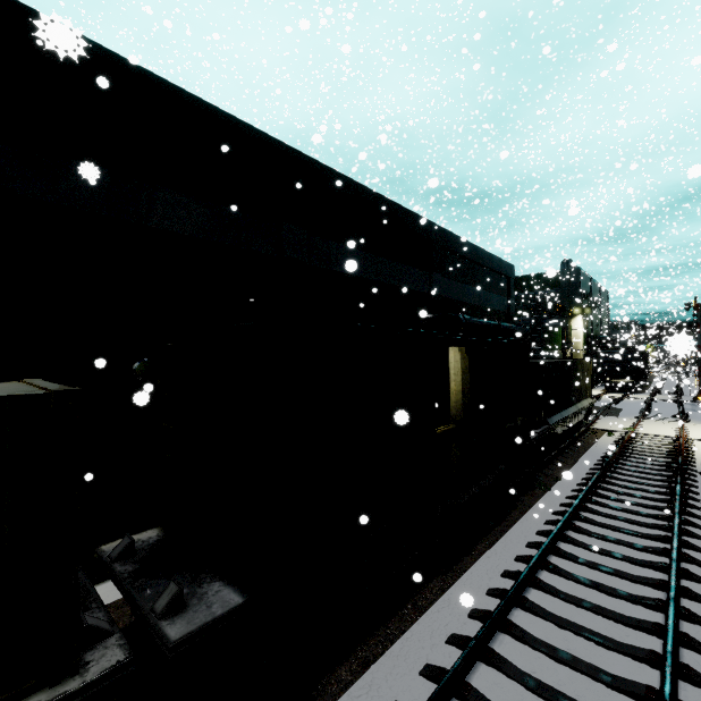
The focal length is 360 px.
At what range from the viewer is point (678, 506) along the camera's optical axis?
32.7 ft

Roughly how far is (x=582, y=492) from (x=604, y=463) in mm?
4016

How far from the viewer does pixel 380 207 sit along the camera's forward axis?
14.5 m

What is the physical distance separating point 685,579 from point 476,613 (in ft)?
14.9

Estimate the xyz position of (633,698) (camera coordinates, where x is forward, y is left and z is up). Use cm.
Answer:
(474, -363, -444)

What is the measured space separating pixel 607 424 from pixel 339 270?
20.6 meters

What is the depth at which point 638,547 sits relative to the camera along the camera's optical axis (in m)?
8.35

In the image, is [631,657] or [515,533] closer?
[631,657]

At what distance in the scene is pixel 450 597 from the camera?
22.6 ft

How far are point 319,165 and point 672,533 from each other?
555 inches

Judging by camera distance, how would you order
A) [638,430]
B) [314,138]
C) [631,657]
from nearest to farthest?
[314,138] → [631,657] → [638,430]

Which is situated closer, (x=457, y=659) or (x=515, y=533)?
(x=457, y=659)

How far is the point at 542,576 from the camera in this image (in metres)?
7.35

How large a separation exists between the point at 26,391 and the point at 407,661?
606cm

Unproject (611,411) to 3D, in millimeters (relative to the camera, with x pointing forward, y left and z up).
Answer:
(29245, -20913, -4730)

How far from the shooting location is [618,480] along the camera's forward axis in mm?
12900

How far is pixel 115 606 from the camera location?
21.7ft

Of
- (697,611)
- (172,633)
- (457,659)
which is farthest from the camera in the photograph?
(697,611)

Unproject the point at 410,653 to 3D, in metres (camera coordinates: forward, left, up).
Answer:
(5.55, -0.90, -4.56)

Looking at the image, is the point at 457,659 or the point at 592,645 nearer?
the point at 457,659

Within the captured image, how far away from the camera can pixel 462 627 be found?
599 centimetres

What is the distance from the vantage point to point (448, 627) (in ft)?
19.8

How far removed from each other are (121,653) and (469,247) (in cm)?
2129
